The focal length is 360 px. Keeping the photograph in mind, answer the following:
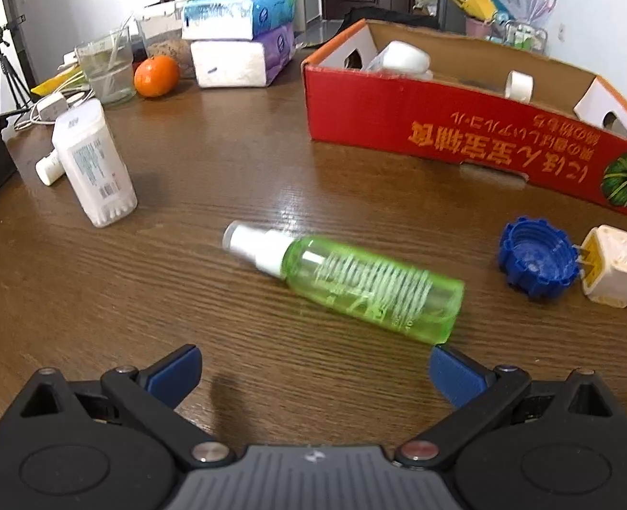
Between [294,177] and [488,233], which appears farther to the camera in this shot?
[294,177]

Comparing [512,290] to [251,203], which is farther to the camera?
[251,203]

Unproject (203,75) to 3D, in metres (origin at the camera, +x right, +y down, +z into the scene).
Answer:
(-0.142, -0.233, 0.407)

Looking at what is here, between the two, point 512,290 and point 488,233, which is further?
point 488,233

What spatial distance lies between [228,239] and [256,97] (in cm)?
25.3

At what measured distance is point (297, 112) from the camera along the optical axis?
352 mm

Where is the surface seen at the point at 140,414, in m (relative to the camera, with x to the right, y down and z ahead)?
(-0.039, 0.036, 0.069)

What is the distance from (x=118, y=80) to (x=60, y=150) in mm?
303

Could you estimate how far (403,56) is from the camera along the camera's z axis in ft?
0.56

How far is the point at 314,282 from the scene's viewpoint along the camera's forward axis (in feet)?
0.57

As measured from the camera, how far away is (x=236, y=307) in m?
0.19

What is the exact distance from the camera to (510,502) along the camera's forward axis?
4.0 centimetres

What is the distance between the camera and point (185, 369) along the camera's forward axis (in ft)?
0.39

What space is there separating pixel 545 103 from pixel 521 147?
240 mm

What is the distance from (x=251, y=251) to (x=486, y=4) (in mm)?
2557

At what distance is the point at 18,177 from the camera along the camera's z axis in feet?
1.08

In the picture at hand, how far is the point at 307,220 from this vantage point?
237 millimetres

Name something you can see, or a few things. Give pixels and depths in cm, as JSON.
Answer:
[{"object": "green spray bottle", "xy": [357, 287], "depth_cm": 16.7}, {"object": "blue cap", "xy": [537, 258], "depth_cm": 19.0}, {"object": "red box", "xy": [486, 131], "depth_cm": 24.0}, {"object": "cream plug", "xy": [618, 268], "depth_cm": 15.5}]
